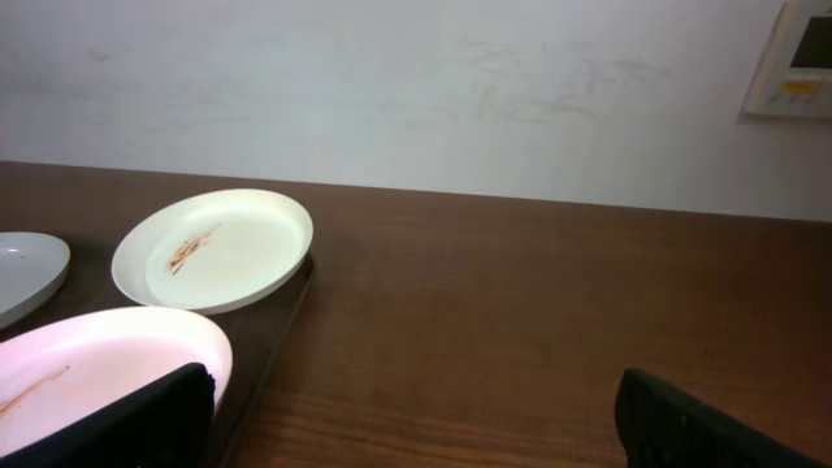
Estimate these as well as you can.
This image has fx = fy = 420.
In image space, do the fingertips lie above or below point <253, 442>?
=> In the frame, the fingertips are above point <253, 442>.
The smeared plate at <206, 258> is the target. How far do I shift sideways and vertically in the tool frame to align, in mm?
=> Aligning the claw with the smeared plate at <206, 258> in the gripper frame takes 216 mm left and 134 mm down.
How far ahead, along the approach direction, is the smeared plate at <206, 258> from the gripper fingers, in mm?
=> Approximately 312 mm.
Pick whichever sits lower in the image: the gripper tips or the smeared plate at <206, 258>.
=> The gripper tips are lower in the image.
